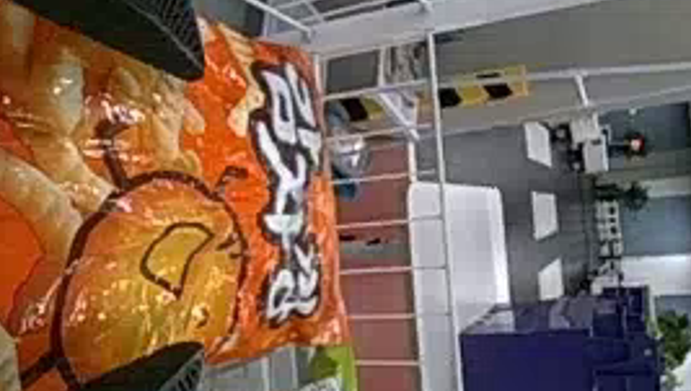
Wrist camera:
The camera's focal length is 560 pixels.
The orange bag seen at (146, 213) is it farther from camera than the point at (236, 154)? No
